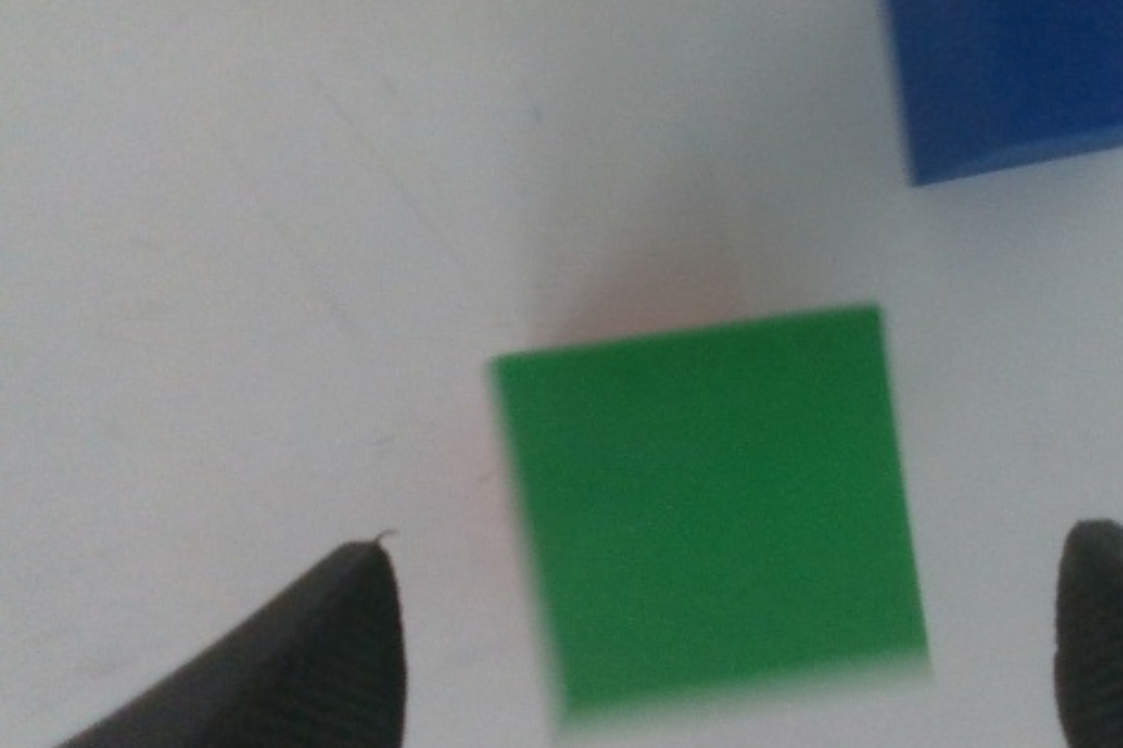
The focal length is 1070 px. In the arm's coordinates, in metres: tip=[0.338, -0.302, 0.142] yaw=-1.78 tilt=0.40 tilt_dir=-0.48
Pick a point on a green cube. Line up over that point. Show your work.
Green cube: pixel (713, 502)
Where the gripper would land: (712, 558)
Error right in the picture ≈ 0.000 m
Error up in the picture ≈ 0.007 m
Picture right, in the arm's axes = (cos(yaw), sin(yaw)) = (cos(-1.78), sin(-1.78)) = (-0.208, -0.978)
Picture up, in the arm's axes = (-sin(yaw), cos(yaw)) = (0.978, -0.208)
Move = error right * picture right + error up * picture up = 0.000 * (-0.208, -0.978) + 0.007 * (0.978, -0.208) = (0.007, -0.001) m
Goal = tip + move = (0.338, -0.302) + (0.007, -0.001) = (0.345, -0.303) m
Distance to move = sqrt(0.007^2 + (-0.001)^2) = 0.007 m
Lined up to begin with (within 0.02 m)? 0.007 < 0.02, so yes
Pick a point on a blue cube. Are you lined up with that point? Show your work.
Blue cube: pixel (1069, 29)
Where the gripper would land: (712, 558)
Error right in the picture ≈ 0.069 m
Error up in the picture ≈ 0.080 m
Picture right, in the arm's axes = (cos(yaw), sin(yaw)) = (cos(-1.78), sin(-1.78)) = (-0.208, -0.978)
Picture up, in the arm's axes = (-sin(yaw), cos(yaw)) = (0.978, -0.208)
Move = error right * picture right + error up * picture up = 0.069 * (-0.208, -0.978) + 0.080 * (0.978, -0.208) = (0.064, -0.084) m
Goal = tip + move = (0.338, -0.302) + (0.064, -0.084) = (0.402, -0.386) m
Distance to move = sqrt(0.064^2 + (-0.084)^2) = 0.106 m
Lined up (within 0.02 m)? 0.106 >= 0.02, so no
